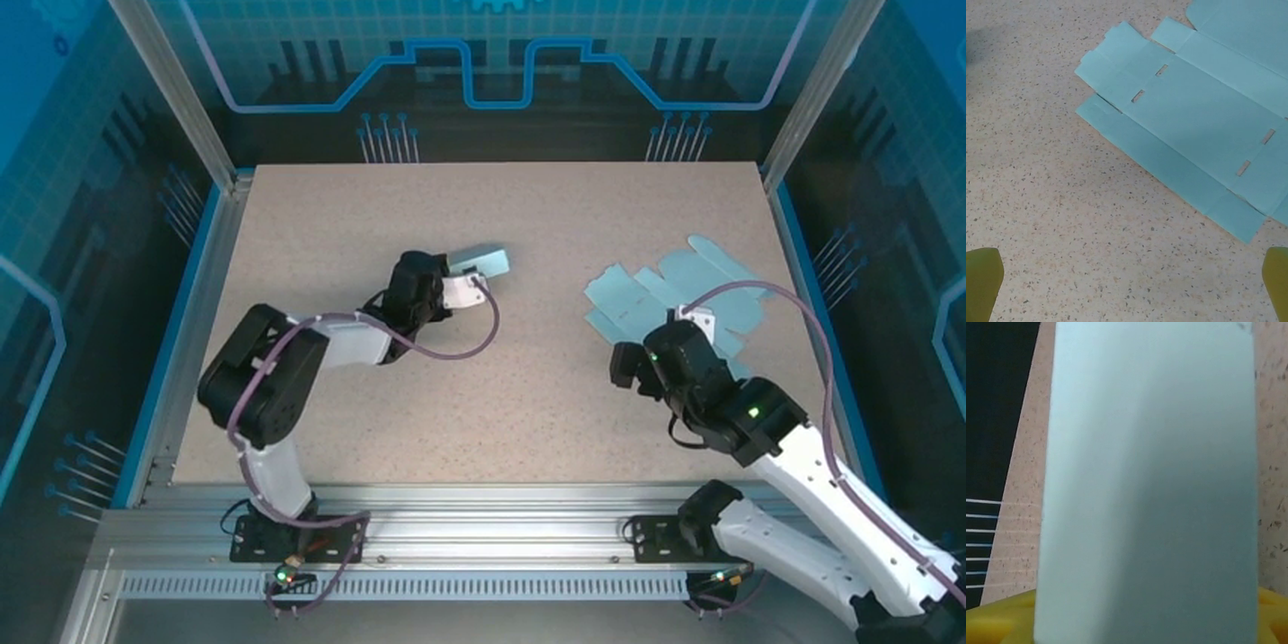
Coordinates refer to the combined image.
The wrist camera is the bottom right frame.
(1) Camera distance of the paper box located at <1148, 466> (meters)?
Solution: 0.066 m.
(2) What's the straight distance from the paper box located at <1148, 466> over to pixel <1245, 400> (meters)?
Solution: 0.022 m.
(3) Let me know the depth of pixel <1209, 428>. (Unit: meters)
Solution: 0.065 m.
